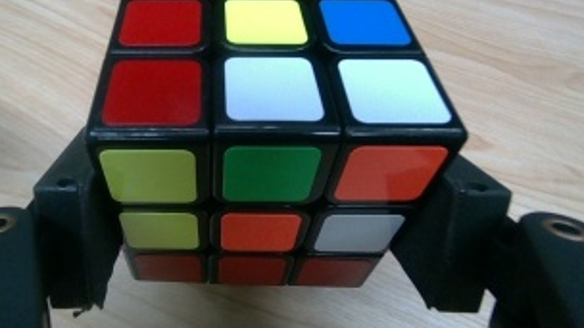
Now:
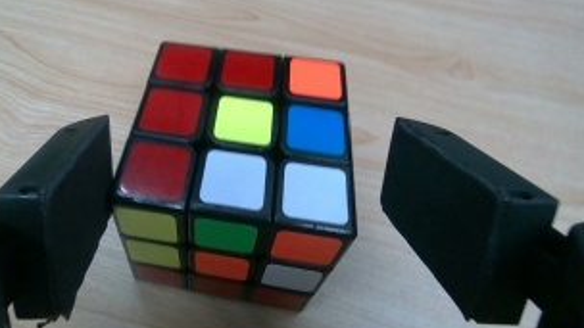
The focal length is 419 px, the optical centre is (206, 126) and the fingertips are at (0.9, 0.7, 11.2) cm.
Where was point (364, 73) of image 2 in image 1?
[473, 77]
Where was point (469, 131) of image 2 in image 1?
out of view
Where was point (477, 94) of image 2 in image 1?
out of view
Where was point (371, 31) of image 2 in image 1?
[478, 35]
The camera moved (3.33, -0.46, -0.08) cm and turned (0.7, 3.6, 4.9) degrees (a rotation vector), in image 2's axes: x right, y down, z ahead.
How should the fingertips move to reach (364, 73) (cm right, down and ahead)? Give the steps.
In image 1: (473, 77)
Lens distortion: small
Corrected for the turn = (473, 77) rotated by (-0.7, -3.6, -4.9) degrees = (432, 63)
Disparity in x = 432 - 364 = 68 px
Pixels from centre = 432 - 206 = 226 px
Depth = (focal length * move right - pixels from centre * move ahead) / disparity = (419 * 3.33 - 226 * (-0.08)) / 68 = (1395.27 - (-18.08)) / 68 = 1413.35 / 68 = 20.8 cm
Right of the camera = (x - centre x) * depth / focal length = (364 - 206) * 20.8 / 419 = 7.8 cm
Down from the camera = (y - centre y) * depth / focal length = (73 - 126) * 20.8 / 419 = -2.6 cm
From the fingertips = (right, down, depth) - fingertips = (7.8, -2.6, 20.8) - (0.9, 0.7, 11.2) = (6.9, -3.3, 9.6) cm
Would the fingertips close on that exact spot? no
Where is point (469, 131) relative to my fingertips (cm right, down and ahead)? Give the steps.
In image 1: out of view, so can't triangulate
Depth by eye: about 17.9 cm
Right of the camera = (x - centre x) * depth / focal length = (469 - 206) * 17.9 / 419 = 11.2 cm
Down from the camera = (y - centre y) * depth / focal length = (131 - 126) * 17.9 / 419 = 0.2 cm
From the fingertips = (right, down, depth) - fingertips = (11.2, 0.2, 17.9) - (0.9, 0.7, 11.2) = (10.3, -0.5, 6.7) cm
Would the fingertips close on that exact spot? no
